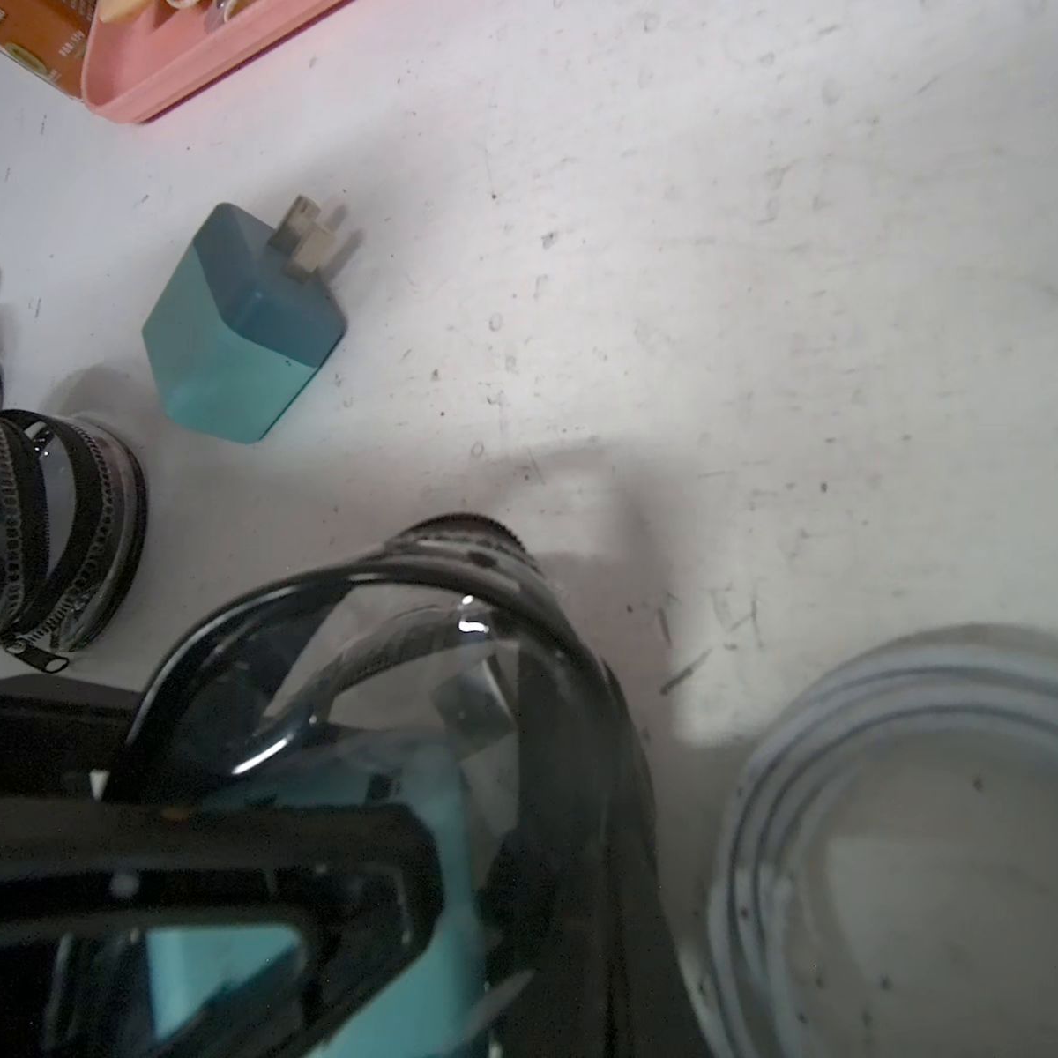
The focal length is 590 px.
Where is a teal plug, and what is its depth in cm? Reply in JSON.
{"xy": [244, 328], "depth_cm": 14.6}
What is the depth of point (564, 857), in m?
0.090
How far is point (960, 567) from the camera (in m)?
0.089
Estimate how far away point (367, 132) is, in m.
0.177
